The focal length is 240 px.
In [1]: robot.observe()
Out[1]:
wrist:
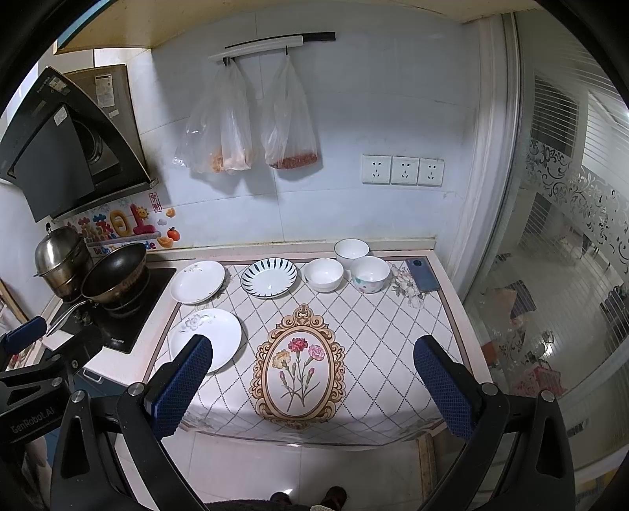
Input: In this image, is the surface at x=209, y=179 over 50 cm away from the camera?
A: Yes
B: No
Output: A
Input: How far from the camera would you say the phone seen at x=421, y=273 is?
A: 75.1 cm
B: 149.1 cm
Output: A
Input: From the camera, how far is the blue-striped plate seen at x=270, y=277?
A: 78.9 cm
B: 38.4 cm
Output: A
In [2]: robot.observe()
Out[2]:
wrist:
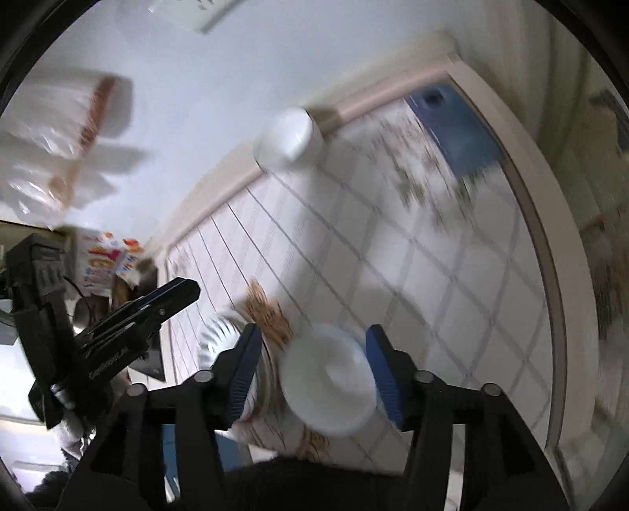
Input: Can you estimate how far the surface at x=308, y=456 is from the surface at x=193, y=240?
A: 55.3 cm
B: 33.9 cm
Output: A
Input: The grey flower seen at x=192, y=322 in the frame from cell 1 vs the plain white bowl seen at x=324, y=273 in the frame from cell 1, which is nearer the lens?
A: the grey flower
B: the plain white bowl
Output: A
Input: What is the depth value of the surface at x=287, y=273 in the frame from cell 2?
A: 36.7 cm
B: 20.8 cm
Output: A
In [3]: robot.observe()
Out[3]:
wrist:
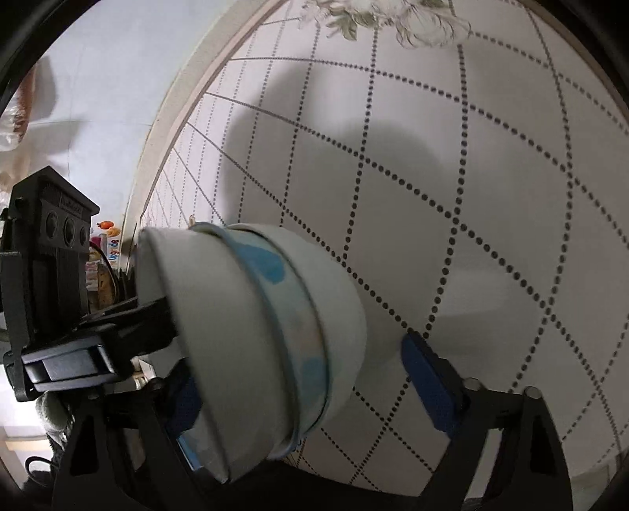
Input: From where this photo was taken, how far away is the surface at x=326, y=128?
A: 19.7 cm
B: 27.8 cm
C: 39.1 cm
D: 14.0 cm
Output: D
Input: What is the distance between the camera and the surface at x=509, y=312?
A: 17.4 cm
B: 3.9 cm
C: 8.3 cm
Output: C
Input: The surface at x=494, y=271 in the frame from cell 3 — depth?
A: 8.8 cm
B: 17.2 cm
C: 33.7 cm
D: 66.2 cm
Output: A
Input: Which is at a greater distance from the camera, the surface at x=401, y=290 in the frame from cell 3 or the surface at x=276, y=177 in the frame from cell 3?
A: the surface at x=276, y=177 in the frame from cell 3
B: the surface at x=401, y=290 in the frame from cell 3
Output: A
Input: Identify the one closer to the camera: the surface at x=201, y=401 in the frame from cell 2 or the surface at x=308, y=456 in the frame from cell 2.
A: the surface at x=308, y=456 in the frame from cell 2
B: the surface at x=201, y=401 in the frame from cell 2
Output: B
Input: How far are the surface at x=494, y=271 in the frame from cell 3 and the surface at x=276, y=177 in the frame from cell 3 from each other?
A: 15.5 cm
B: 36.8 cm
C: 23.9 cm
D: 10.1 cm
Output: A
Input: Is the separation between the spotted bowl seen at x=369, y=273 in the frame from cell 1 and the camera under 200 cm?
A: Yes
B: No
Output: A
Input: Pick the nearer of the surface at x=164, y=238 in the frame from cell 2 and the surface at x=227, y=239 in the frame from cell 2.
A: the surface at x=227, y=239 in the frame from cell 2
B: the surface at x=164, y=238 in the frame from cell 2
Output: A
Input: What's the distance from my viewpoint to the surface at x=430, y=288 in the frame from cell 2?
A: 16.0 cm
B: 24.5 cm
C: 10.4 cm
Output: B
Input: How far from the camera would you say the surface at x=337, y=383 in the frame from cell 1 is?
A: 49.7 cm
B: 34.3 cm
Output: A
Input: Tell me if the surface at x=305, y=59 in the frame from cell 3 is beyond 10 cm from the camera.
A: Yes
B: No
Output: A
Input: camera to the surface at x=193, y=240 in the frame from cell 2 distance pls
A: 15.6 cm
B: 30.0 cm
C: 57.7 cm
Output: C
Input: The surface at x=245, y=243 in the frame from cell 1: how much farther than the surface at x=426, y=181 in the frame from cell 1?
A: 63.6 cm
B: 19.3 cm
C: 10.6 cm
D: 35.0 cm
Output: B
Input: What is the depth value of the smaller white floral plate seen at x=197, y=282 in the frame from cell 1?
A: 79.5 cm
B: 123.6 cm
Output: A
